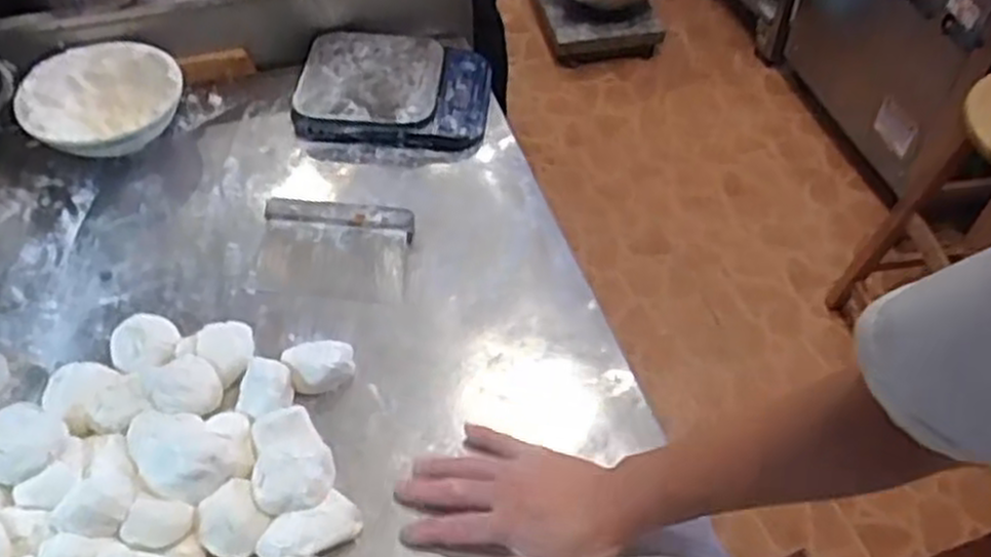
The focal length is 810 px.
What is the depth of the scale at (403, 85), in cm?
90.2
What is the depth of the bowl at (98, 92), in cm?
83.4
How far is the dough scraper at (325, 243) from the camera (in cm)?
76.9
